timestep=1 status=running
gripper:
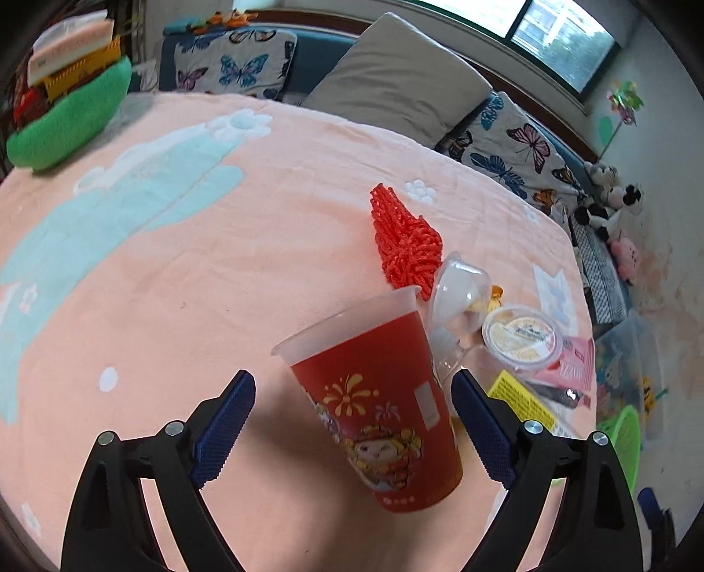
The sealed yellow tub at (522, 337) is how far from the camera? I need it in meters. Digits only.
0.176
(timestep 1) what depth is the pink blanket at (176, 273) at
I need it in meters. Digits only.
0.185
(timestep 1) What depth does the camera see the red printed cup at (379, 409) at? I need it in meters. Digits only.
0.112
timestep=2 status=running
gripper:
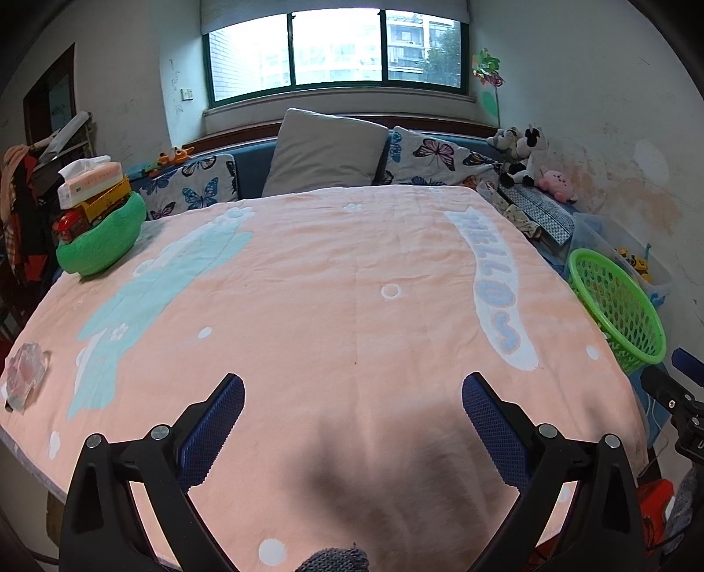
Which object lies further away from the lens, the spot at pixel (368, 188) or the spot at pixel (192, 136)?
spot at pixel (192, 136)
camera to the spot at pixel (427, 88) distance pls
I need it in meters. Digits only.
1.560
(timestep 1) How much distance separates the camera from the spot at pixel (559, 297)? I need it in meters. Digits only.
0.294
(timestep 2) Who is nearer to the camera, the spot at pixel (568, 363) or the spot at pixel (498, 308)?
spot at pixel (568, 363)
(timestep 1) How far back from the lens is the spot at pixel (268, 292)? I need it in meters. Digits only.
0.196
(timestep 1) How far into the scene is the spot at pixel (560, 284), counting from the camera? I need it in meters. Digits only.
0.309
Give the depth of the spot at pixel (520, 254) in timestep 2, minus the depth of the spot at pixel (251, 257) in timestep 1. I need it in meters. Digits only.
0.181
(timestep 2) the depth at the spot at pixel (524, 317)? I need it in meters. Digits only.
0.285
